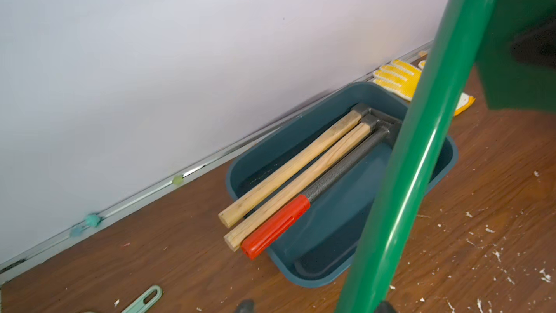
<question>Does the end effector need a leftward or rightward shift to align with the red grip near (x=278, y=226)?</question>
<answer>Pretty sure it's left.</answer>
<question>Along the gripper's forward direction, how far do the fingertips have left to the red grip near (x=278, y=226)?</question>
<answer>Looks like 216 mm.</answer>
